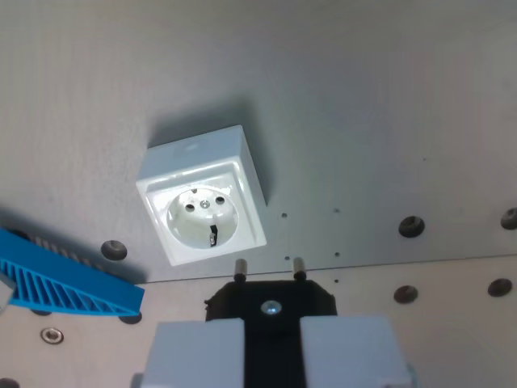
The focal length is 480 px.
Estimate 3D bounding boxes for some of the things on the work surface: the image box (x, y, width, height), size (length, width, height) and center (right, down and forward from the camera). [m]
1. white power socket: [137, 125, 130, 140], [0.062, 0.061, 0.051], [-0.031, -0.002, 0.298] m

